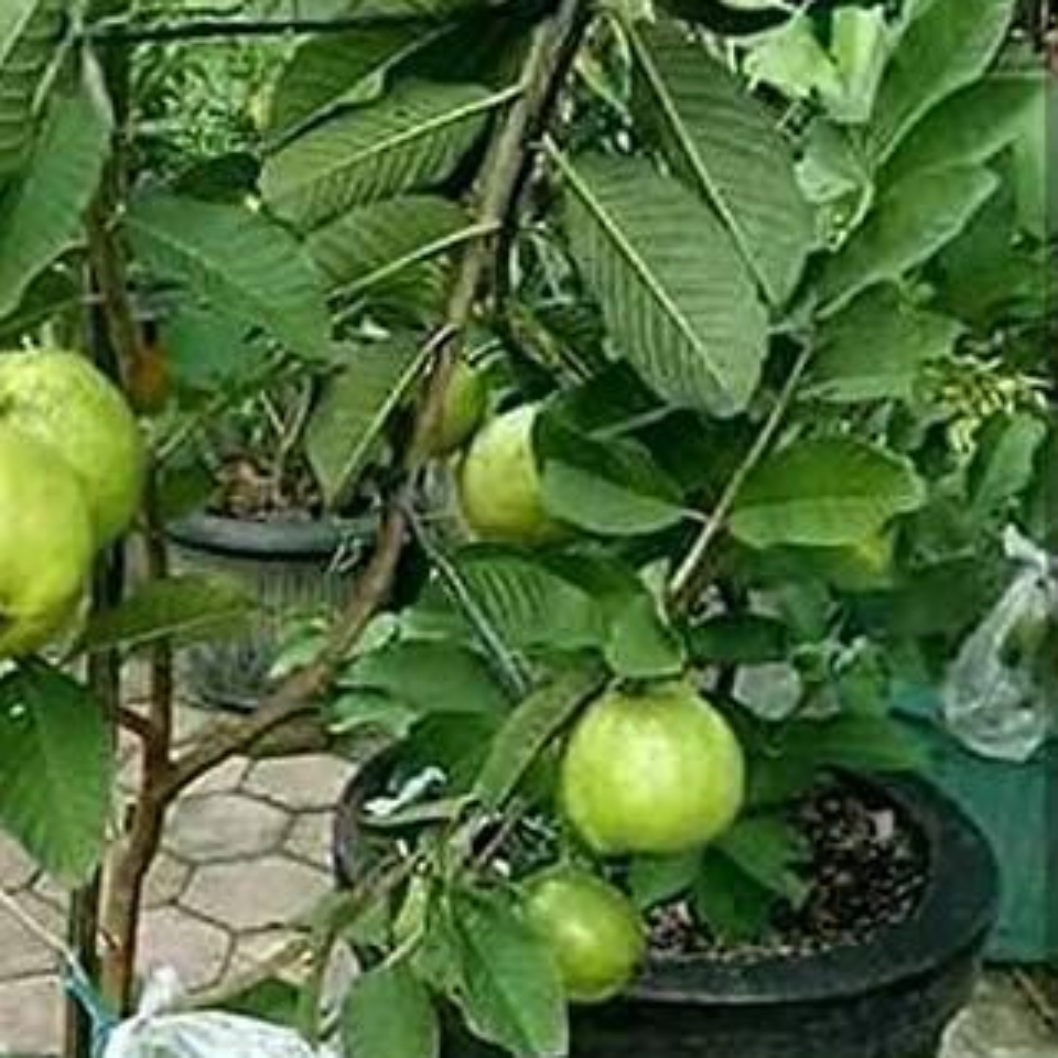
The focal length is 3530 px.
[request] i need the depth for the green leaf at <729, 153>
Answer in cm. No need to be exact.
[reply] 144cm
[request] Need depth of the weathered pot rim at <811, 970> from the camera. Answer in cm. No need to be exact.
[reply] 216cm
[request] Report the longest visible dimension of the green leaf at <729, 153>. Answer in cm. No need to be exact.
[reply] 12cm
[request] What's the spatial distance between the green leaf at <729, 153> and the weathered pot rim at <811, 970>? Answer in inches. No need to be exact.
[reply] 33in
